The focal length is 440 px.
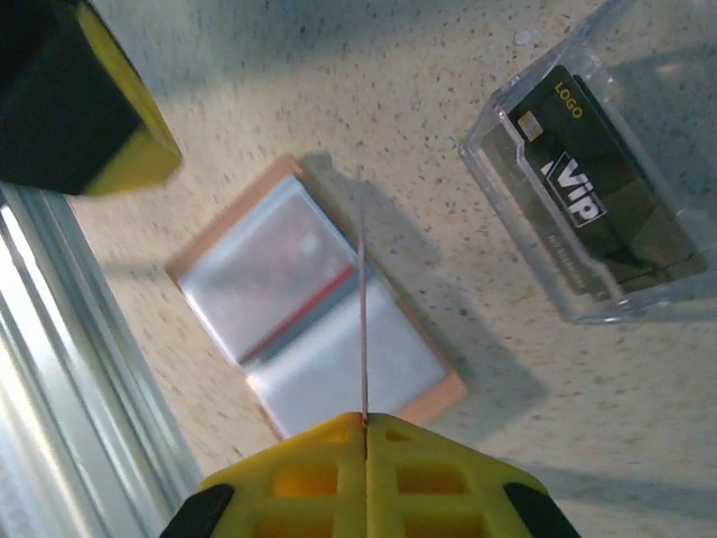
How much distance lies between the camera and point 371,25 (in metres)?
0.232

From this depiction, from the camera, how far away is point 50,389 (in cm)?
29.8

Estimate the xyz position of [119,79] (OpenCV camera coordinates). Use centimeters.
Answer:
(-8.2, -6.6, 14.7)

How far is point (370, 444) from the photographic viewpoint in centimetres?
7.5

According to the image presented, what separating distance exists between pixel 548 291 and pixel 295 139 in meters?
0.157

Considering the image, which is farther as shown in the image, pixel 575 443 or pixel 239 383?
pixel 239 383

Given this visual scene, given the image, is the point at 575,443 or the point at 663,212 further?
the point at 575,443

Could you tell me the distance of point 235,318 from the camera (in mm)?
245

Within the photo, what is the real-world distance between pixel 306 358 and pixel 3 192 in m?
0.255

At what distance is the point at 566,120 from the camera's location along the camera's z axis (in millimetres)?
166

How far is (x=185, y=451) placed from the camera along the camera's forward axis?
0.891 ft

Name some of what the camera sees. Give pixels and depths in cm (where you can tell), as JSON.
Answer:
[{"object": "card holder", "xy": [291, 269], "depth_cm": 23.6}, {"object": "dark card", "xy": [594, 196], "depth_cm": 16.8}, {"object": "clear plastic tray", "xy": [504, 196]}]

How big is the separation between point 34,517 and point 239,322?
0.221 m

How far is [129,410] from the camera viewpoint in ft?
0.923

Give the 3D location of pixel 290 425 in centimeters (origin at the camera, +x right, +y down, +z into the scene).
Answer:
(-3.8, 8.3, 23.9)

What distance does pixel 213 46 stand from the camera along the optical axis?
0.257 meters

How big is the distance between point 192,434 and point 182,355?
0.161 ft

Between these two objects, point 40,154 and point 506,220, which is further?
point 506,220
